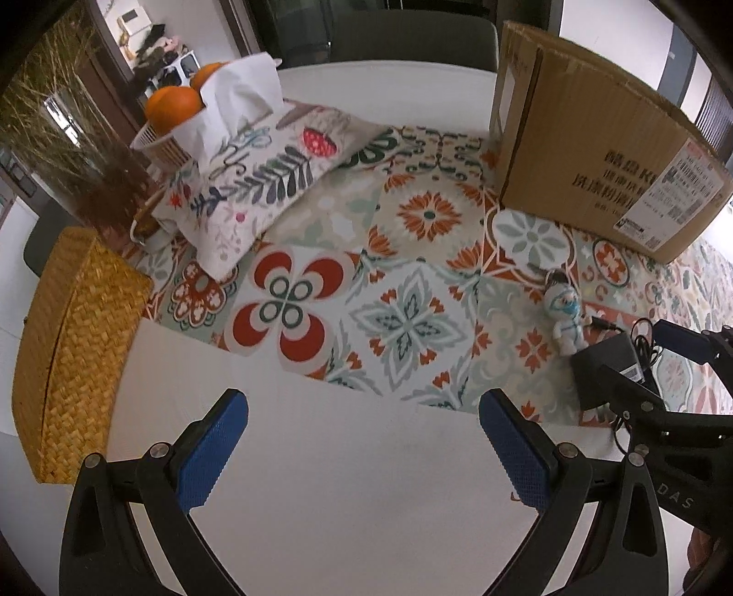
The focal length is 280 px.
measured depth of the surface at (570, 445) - 2.5 in.
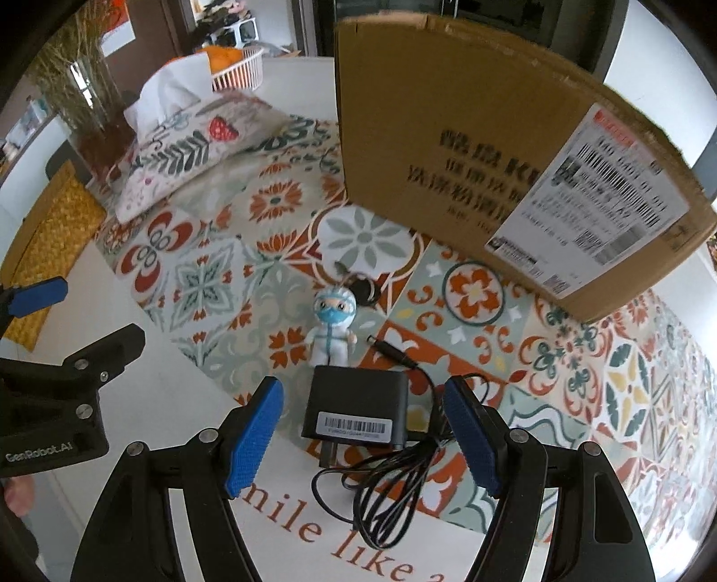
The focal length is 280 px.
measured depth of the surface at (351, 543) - 5.0 in.
